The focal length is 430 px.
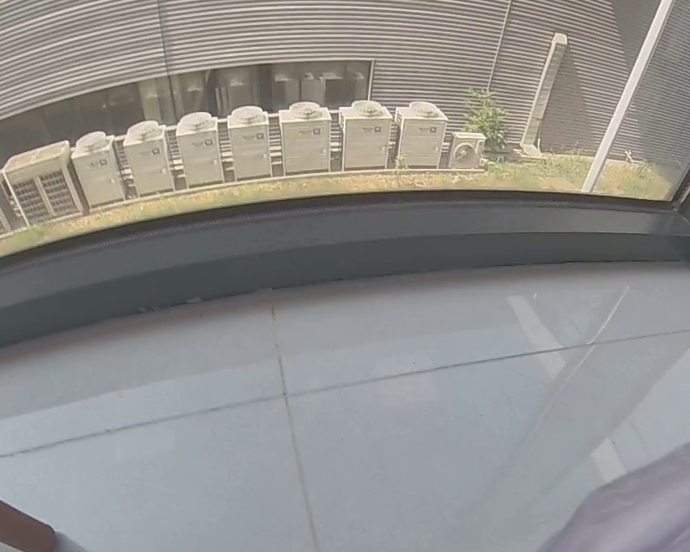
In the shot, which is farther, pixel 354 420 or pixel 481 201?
pixel 481 201

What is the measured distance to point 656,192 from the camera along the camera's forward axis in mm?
624

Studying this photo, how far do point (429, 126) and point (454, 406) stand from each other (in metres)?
0.42

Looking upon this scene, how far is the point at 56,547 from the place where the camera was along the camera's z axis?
0.910 feet

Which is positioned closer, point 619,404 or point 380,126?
point 619,404

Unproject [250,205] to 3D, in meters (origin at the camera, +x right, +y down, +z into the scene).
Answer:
(-0.109, -0.084, 0.528)

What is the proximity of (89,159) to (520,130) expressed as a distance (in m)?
0.59

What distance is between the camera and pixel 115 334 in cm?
44.3

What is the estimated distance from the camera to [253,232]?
49.3cm

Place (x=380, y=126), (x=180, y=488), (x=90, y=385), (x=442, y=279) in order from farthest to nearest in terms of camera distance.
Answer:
(x=380, y=126)
(x=442, y=279)
(x=90, y=385)
(x=180, y=488)

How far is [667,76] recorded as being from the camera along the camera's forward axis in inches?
21.16

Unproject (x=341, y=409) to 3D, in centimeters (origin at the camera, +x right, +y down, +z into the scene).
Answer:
(-0.5, 11.4, 36.9)

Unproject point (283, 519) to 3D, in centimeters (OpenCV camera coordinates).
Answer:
(-5.2, 17.8, 29.5)

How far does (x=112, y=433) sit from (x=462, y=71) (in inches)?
23.83

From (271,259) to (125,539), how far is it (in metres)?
0.30

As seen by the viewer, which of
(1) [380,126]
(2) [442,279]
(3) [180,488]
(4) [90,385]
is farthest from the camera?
(1) [380,126]

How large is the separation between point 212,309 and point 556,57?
0.56 m

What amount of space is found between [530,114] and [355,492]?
58.3 cm

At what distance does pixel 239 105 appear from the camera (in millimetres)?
595

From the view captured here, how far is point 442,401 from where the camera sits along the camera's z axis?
0.37 m

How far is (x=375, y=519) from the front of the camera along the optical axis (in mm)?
293

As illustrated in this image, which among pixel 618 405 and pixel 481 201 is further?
pixel 481 201

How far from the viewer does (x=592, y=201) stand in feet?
1.93
